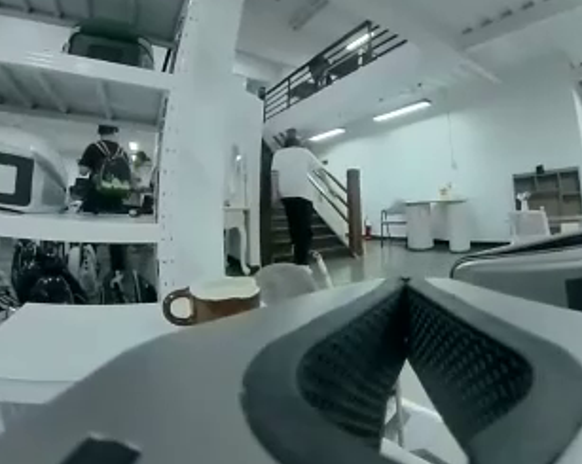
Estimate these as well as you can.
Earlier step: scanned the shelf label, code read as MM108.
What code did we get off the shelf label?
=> The shelf label code was MM108.
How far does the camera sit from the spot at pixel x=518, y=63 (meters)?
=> 2.48 meters.
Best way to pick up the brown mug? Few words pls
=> By its handle, keeping it level
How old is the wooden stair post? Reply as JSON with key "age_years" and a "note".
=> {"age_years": null, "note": "can't tell from a photo"}
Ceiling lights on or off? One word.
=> On
